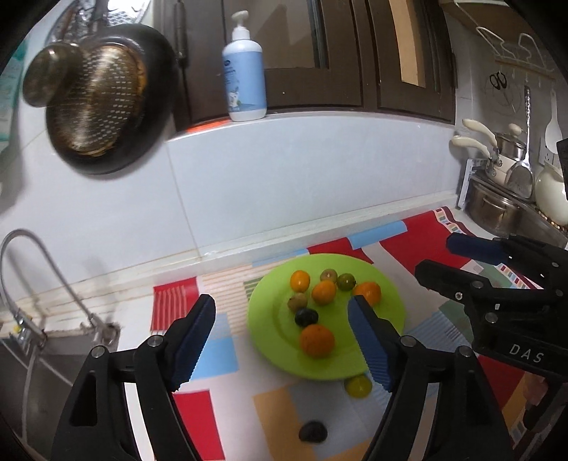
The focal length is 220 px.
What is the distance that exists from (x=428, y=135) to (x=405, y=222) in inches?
8.39

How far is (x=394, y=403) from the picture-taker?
1.73 inches

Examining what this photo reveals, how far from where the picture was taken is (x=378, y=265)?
0.361m

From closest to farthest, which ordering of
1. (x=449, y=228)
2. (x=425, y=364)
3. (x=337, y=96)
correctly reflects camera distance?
(x=425, y=364)
(x=337, y=96)
(x=449, y=228)

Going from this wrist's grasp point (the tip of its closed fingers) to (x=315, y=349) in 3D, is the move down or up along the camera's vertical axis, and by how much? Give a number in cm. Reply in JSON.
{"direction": "down", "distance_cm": 8.6}

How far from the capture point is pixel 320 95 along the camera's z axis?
33.5 centimetres

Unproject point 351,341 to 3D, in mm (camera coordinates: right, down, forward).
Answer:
(89, 127, 244)

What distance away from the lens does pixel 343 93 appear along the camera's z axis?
340mm

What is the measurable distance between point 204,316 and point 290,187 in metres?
0.282

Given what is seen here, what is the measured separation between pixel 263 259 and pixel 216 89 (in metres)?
0.304

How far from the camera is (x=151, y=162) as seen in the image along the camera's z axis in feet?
0.830

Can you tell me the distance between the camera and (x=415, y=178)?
0.419 meters

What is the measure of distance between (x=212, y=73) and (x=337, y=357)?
444 mm

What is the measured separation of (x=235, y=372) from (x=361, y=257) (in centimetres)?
28.6

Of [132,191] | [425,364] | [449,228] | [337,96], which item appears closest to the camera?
[425,364]

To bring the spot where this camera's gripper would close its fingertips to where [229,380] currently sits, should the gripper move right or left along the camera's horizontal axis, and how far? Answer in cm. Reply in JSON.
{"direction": "left", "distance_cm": 6.2}

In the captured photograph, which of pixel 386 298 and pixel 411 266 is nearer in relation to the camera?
pixel 386 298

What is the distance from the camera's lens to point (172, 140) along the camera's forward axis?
0.249 metres

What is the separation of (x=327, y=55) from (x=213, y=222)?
37.5cm

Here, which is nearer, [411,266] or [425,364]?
[425,364]

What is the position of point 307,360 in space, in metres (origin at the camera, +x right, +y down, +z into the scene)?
(0.030, 0.138, 0.223)

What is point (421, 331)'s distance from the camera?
23.9cm

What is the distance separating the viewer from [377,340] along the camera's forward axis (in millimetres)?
74

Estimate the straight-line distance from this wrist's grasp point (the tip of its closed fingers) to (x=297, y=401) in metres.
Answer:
0.156

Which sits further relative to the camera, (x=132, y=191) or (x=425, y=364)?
(x=132, y=191)

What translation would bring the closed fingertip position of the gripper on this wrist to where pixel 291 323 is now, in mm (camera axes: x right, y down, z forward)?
(14, 77, 146)

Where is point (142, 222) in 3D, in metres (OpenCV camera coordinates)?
(-0.220, -0.028, 0.293)
